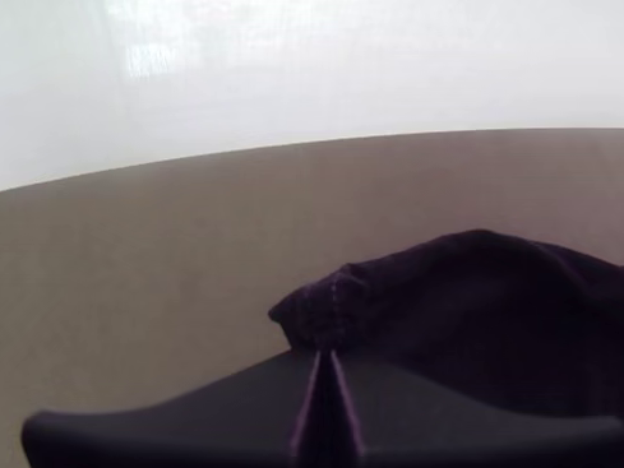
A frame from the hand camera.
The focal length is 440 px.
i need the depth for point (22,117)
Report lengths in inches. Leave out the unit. 12.9
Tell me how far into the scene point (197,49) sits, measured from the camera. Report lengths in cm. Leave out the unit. 32.7
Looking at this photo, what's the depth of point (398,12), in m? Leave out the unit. 0.333
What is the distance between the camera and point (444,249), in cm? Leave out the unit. 22.0
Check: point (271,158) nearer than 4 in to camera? No
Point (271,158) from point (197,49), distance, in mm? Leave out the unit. 159
